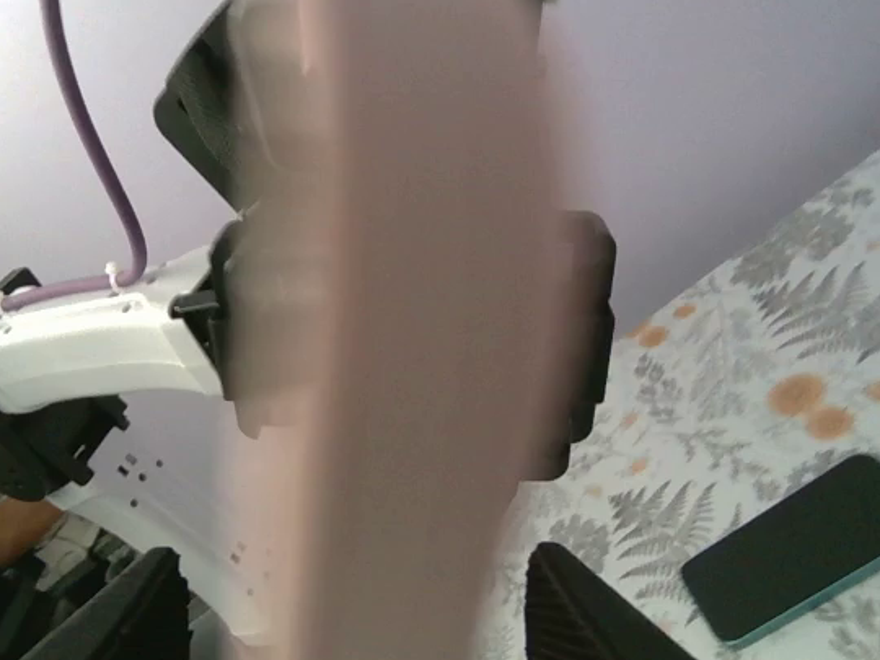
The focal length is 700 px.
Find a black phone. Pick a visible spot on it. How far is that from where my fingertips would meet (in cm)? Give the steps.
Where the fingertips would meet: pixel (362, 587), depth ≈ 9.5 cm
Black phone: pixel (856, 519), depth ≈ 42.4 cm
Forward = object depth - fingertip depth = 42.4 - 9.5 = 32.9 cm
Right of the fingertips ≈ 30.9 cm
Down from the fingertips ≈ 7.6 cm
Total distance = sqrt(forward^2 + right^2 + down^2) = sqrt(32.9^2 + 30.9^2 + 7.6^2) = 45.8 cm
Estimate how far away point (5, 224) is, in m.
0.731
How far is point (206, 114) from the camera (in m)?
0.238
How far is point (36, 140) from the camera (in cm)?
69.3
